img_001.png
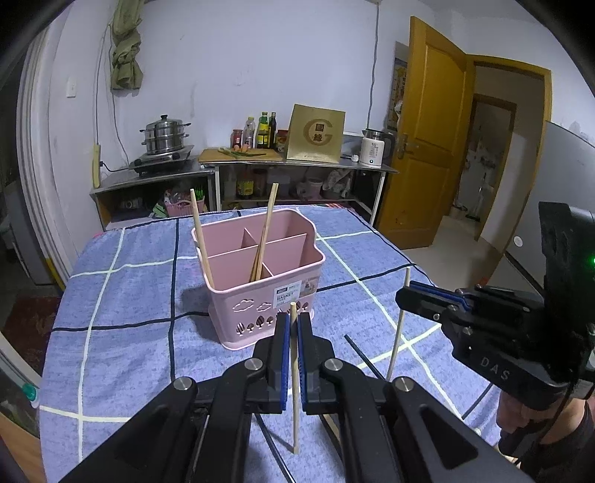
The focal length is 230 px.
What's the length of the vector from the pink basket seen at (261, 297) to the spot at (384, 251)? ~14.0 inches
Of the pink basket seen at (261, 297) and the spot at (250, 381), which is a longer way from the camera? the pink basket seen at (261, 297)
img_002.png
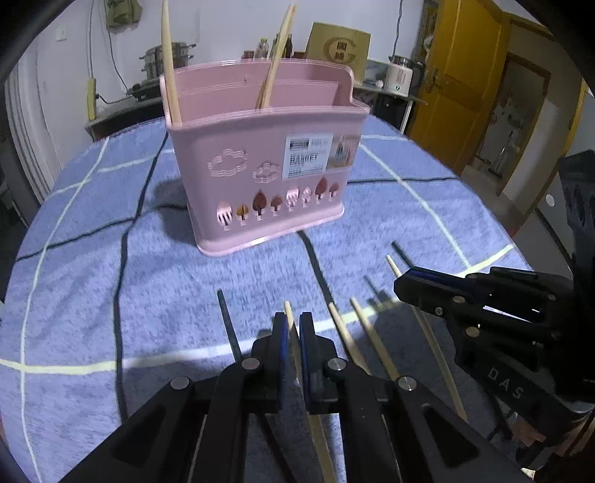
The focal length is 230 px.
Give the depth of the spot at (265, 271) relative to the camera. ~6.8 inches
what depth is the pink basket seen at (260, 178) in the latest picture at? ~5.9 inches
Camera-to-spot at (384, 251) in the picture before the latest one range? ~19.8 inches
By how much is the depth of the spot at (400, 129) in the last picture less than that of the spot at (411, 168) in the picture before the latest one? 10.4 inches
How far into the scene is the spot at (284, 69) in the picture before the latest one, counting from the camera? ~44.6 inches
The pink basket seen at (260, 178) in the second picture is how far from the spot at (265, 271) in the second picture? ~2.7 inches
